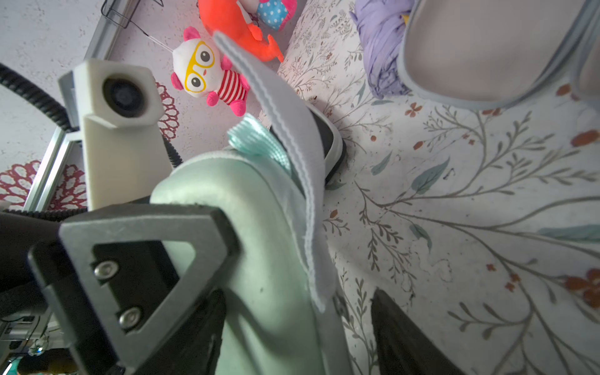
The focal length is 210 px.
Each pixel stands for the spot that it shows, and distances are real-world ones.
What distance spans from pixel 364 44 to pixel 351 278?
217 millimetres

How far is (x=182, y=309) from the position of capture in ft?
0.26

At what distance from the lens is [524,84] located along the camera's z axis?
0.411 ft

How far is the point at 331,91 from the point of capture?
0.32 meters

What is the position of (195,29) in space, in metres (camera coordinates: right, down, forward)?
(-0.245, -0.345, 0.502)

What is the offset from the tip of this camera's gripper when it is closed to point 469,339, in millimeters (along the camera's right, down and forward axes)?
(94, 29, 19)

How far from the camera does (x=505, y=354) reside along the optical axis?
10.3 centimetres

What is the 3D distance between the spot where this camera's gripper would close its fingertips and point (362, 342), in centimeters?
10.2

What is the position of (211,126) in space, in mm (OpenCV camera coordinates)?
(-260, -162, 636)

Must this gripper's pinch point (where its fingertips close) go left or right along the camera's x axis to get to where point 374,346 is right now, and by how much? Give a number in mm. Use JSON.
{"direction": "right", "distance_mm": 55}

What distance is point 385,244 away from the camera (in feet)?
0.56

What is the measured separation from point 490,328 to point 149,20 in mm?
729

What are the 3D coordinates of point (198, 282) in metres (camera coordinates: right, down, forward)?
(-0.036, 0.033, 0.076)

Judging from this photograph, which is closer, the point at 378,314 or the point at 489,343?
the point at 378,314

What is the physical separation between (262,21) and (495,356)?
703 millimetres

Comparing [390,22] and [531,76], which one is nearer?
[531,76]

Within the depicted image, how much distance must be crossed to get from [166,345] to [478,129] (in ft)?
0.66

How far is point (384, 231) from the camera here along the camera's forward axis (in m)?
0.17

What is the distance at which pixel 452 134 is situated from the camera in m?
0.16

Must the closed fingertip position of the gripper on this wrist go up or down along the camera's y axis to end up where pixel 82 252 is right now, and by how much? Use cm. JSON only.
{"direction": "up", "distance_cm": 2.5}

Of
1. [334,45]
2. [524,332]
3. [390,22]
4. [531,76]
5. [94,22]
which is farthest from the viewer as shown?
[94,22]

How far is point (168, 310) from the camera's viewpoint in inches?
3.17

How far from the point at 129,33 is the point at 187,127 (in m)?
0.23

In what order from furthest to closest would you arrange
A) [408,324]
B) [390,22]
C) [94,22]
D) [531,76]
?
[94,22] → [390,22] → [531,76] → [408,324]

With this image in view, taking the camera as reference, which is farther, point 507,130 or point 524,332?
point 507,130

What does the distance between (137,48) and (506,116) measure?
0.69 m

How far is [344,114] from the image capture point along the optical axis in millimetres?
273
